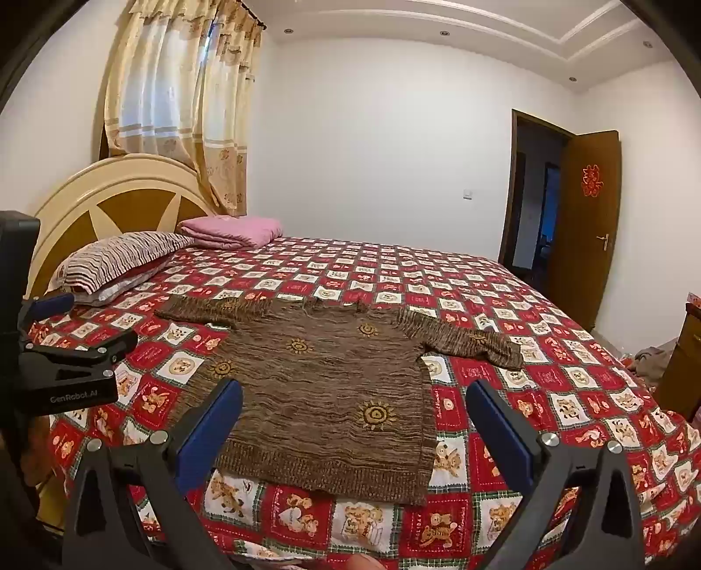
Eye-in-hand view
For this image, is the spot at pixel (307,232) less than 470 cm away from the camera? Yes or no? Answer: Yes
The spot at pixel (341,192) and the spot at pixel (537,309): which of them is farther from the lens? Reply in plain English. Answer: Of the spot at pixel (341,192) and the spot at pixel (537,309), the more distant from the viewpoint is the spot at pixel (341,192).
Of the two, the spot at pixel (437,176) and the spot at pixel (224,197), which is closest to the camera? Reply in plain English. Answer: Of the spot at pixel (437,176) and the spot at pixel (224,197), the lower depth value goes to the spot at pixel (224,197).
